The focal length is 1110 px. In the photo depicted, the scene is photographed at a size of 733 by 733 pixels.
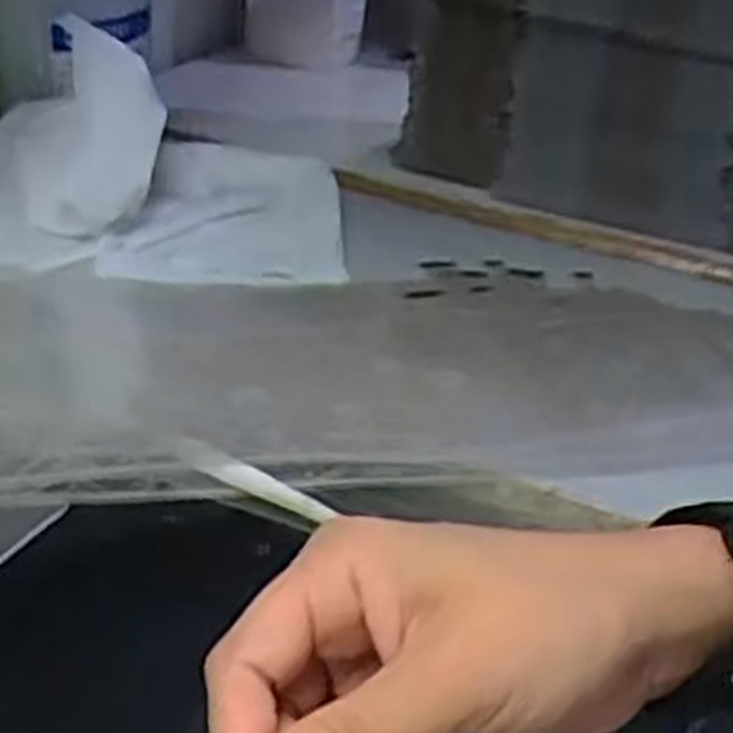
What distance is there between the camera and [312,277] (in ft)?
1.952

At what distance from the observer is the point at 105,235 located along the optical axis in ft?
1.964

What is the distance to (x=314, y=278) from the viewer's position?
0.594 m

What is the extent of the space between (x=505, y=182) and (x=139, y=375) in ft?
1.083

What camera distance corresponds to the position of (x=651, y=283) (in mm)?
621

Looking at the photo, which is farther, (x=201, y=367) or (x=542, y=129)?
(x=542, y=129)

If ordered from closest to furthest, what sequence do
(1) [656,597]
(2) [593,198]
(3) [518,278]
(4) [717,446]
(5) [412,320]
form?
(1) [656,597] → (4) [717,446] → (5) [412,320] → (3) [518,278] → (2) [593,198]

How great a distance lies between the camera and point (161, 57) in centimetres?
85.2

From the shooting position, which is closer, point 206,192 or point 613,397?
point 613,397

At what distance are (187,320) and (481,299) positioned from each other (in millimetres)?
157

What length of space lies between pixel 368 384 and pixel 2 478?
0.168m

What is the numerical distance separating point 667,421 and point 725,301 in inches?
5.46

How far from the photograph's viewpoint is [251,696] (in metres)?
0.250

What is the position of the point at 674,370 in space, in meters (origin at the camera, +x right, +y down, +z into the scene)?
(0.147, 0.002, 0.539)

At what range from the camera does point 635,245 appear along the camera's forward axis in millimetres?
665

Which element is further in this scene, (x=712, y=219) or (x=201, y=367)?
(x=712, y=219)

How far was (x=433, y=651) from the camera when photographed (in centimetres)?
24.6

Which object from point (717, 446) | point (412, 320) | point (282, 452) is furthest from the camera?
point (412, 320)

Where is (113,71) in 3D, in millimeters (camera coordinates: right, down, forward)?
(-130, -151, 580)

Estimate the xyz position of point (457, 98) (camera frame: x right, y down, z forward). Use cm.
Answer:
(5.6, -16.4, 70.2)

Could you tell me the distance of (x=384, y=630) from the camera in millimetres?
261

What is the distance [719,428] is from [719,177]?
0.700ft

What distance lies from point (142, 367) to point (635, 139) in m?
0.359
